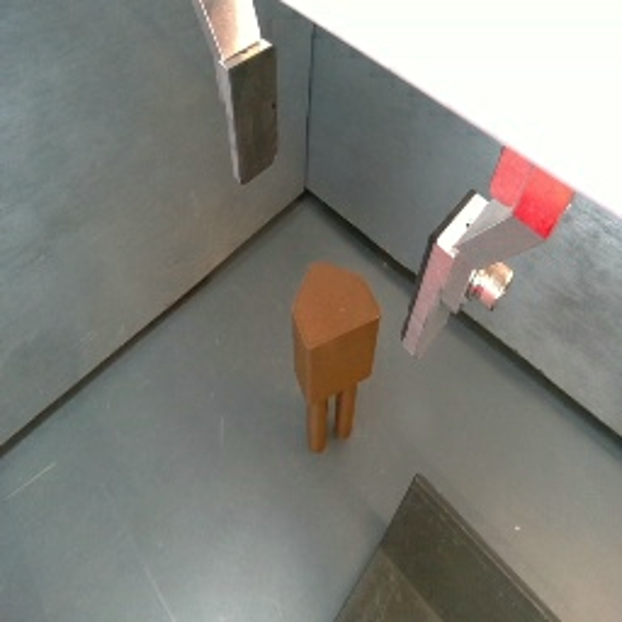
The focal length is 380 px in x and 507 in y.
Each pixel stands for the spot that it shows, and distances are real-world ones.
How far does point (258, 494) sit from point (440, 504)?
11.0cm

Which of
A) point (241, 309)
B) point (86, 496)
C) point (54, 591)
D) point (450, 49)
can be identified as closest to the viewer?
point (450, 49)

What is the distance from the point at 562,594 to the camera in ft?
0.694

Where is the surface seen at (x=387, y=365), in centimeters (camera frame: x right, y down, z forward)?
(6.3, 2.9, 28.6)

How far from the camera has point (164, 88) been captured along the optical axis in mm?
303

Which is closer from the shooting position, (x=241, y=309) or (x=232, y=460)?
(x=232, y=460)

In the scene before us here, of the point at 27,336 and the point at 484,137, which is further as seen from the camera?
the point at 484,137

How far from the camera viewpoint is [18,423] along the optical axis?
25.4cm

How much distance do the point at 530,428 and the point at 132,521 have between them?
0.266 m

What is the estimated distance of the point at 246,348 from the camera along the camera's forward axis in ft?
0.970

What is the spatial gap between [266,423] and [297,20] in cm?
29.0

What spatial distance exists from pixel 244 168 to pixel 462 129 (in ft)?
0.753

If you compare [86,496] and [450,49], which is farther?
[86,496]

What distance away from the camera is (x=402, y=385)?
0.278m

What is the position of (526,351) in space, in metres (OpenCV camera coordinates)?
(0.160, 0.020, 0.272)

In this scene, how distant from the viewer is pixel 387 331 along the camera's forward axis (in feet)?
0.989

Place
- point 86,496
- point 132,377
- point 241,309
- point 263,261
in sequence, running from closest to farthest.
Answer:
point 86,496, point 132,377, point 241,309, point 263,261

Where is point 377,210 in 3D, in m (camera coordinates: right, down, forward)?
(0.065, -0.069, 0.336)

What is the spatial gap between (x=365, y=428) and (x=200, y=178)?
7.96 inches

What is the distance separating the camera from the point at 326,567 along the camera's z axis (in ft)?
0.722

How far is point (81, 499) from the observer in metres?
0.241

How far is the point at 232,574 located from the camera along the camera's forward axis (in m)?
0.219

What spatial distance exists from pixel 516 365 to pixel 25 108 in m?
0.375
